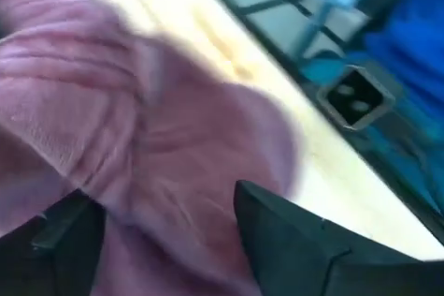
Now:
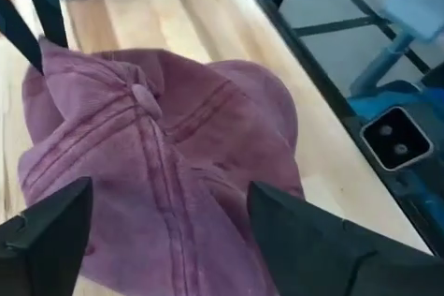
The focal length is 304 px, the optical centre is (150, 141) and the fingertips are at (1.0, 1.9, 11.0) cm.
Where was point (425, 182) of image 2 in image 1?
[385, 134]
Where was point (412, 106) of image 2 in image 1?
[365, 62]
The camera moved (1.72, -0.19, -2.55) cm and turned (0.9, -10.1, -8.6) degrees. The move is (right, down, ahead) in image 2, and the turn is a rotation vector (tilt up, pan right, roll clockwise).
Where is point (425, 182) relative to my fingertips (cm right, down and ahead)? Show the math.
Same point in image 1: (385, 134)
Lens distortion: small
Without the rotation = (385, 134) rotated by (-0.9, 10.1, 8.6) degrees = (483, 184)
Shift in x = 483 - 425 = 58 px
Pixels from centre = 483 - 150 = 333 px
Depth = (focal length · move right - pixels from centre · move ahead) / shift = (304 · 1.72 - 333 · (-2.55)) / 58 = (522.88 - (-849.15)) / 58 = 1372.03 / 58 = 23.7 cm
Right of the camera ≈ 21.8 cm
Down from the camera ≈ 3.2 cm
Offset = (right, down, depth) - fingertips = (21.8, 3.2, 23.7) - (1.0, 1.9, 11.0) = (20.8, 1.3, 12.7) cm
Between the fingers? no
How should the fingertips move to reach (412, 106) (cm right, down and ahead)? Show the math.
Same point in image 1: (365, 62)
Lens distortion: small
Without the rotation = (365, 62) rotated by (-0.9, 10.1, 8.6) degrees = (468, 97)
Shift in x = 468 - 412 = 56 px
Pixels from centre = 468 - 150 = 318 px
Depth = (focal length · move right - pixels from centre · move ahead) / shift = (304 · 1.72 - 318 · (-2.55)) / 56 = (522.88 - (-810.9)) / 56 = 1333.78 / 56 = 23.8 cm
Right of the camera ≈ 20.8 cm
Down from the camera ≈ -2.8 cm
Offset = (right, down, depth) - fingertips = (20.8, -2.8, 23.8) - (1.0, 1.9, 11.0) = (19.8, -4.7, 12.8) cm
Between the fingers? no
